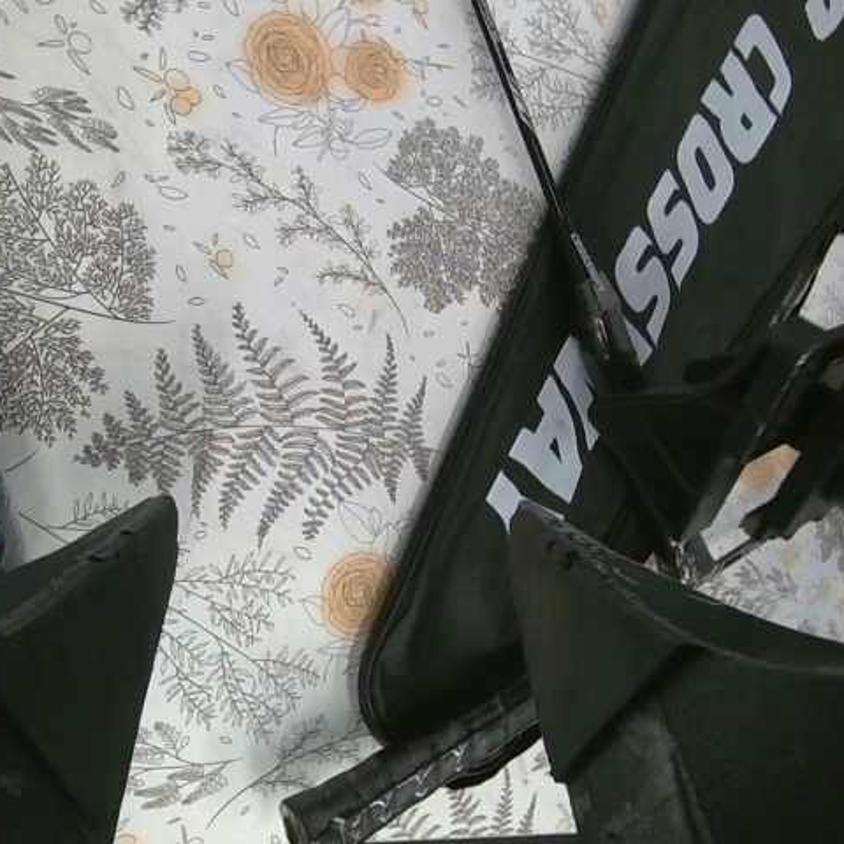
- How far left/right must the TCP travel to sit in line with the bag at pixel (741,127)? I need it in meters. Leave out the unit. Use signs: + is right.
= 0.235
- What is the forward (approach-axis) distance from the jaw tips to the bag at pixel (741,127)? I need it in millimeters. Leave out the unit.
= 318
